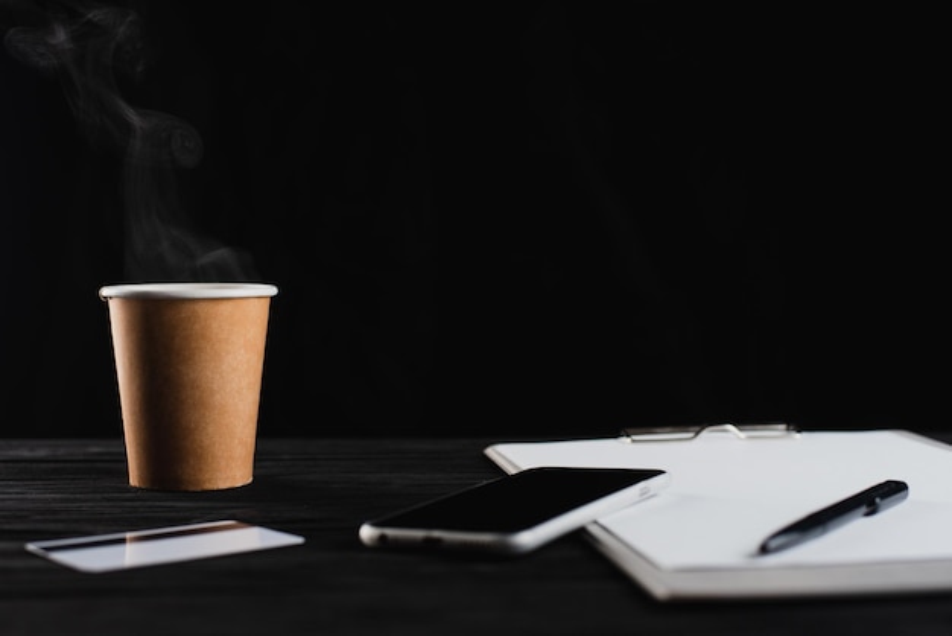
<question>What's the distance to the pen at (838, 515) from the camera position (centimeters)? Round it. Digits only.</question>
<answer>61</answer>
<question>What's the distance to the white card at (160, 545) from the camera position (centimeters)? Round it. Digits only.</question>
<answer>62</answer>
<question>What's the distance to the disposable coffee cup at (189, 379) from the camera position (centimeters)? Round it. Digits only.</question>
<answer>73</answer>
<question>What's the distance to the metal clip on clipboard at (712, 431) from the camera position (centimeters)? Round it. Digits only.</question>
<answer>87</answer>
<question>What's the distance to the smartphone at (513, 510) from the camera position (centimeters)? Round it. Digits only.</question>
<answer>63</answer>
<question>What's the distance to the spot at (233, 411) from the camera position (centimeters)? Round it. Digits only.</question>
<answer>75</answer>
